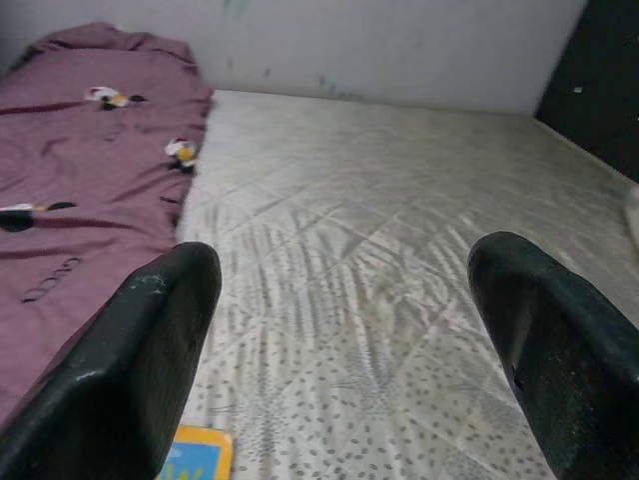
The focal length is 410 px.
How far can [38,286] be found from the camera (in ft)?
1.756

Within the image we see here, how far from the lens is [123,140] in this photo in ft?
2.824

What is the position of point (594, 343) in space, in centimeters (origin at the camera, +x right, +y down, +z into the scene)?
(4.1, 1.5, 6.1)

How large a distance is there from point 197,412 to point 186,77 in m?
0.964

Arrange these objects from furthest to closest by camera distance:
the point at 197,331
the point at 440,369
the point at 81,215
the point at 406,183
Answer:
the point at 406,183 → the point at 81,215 → the point at 440,369 → the point at 197,331

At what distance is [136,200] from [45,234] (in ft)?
0.483

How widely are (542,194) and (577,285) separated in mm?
1115

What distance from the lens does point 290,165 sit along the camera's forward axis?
37.83 inches

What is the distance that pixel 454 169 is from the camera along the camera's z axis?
1081mm

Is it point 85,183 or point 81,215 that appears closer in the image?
point 81,215

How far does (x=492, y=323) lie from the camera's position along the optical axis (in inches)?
3.60

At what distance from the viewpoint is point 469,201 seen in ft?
3.127

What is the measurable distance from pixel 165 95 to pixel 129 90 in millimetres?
89

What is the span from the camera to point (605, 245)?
2.914 ft

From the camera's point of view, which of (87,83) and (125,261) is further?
(87,83)

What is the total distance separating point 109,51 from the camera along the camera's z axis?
1109 millimetres

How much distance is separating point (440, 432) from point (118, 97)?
1.034 meters

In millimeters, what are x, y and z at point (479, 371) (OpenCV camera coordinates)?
(217, 179, 557)

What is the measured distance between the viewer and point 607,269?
812mm

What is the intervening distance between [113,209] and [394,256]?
0.489m

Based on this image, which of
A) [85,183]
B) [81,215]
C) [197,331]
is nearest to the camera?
[197,331]

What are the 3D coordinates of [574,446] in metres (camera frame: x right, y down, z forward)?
(0.041, 0.033, 0.066)

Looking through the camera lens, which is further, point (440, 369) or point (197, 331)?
point (440, 369)
